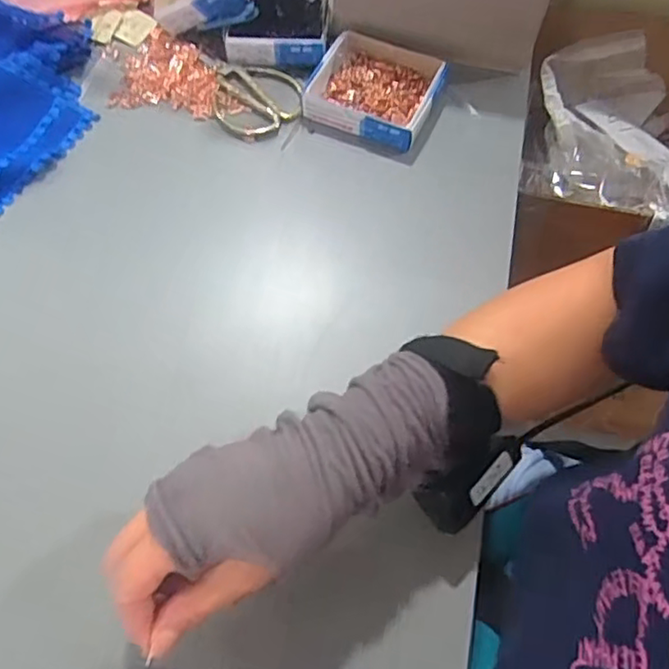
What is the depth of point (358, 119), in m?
0.589
